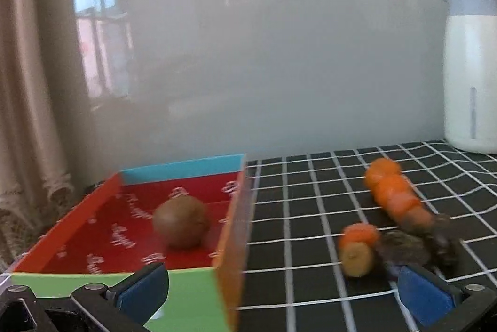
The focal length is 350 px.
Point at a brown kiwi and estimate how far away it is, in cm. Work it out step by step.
Location: (181, 222)
Edges: (165, 202), (202, 245)
Size in pixels = √((202 − 165)² + (245 − 202)²) = 57 px
Actual size ≈ 5.5 cm
Depth = focal length × actual size / size in pixels = 350 × 5.5 / 57 = 33.8 cm
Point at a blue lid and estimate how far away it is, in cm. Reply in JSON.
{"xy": [471, 0], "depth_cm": 41.7}
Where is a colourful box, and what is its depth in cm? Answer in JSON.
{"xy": [209, 303], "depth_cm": 19.9}
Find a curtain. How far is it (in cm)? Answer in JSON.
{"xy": [2, 68], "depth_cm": 47.5}
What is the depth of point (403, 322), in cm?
21.0
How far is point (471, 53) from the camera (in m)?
0.443
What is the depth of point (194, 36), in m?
0.556
